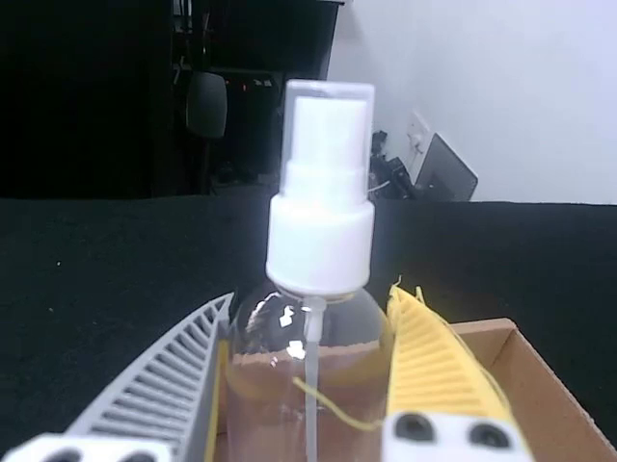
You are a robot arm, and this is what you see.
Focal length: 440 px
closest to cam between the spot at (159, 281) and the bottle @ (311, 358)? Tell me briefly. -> The bottle @ (311, 358).
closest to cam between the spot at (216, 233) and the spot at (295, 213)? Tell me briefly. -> The spot at (295, 213).
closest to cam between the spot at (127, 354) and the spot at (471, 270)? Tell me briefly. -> The spot at (127, 354).
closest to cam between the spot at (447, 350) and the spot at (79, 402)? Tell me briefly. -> The spot at (447, 350).
